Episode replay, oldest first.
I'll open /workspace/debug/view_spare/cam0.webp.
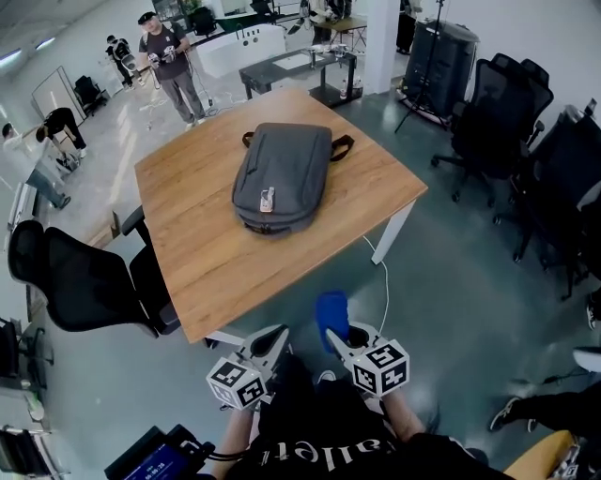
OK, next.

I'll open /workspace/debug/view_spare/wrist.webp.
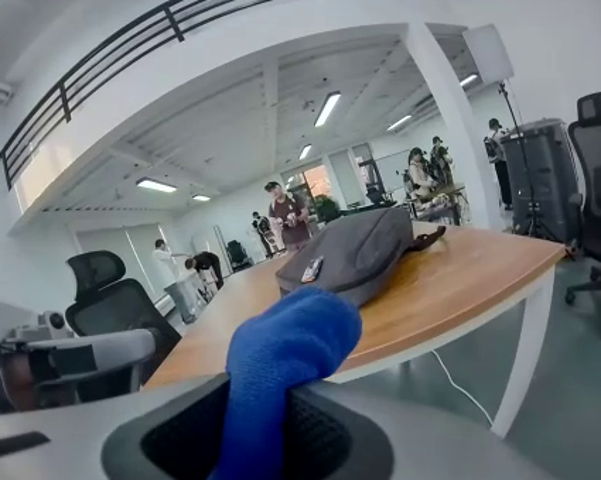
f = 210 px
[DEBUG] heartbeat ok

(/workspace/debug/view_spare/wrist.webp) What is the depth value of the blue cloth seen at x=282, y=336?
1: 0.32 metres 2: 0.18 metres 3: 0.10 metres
3

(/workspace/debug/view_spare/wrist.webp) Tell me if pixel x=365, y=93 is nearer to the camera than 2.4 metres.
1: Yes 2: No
2

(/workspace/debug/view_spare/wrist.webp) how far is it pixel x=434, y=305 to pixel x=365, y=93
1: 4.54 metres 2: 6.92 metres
1

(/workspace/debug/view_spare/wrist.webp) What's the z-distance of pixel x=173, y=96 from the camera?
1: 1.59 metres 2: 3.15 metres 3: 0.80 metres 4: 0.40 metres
1

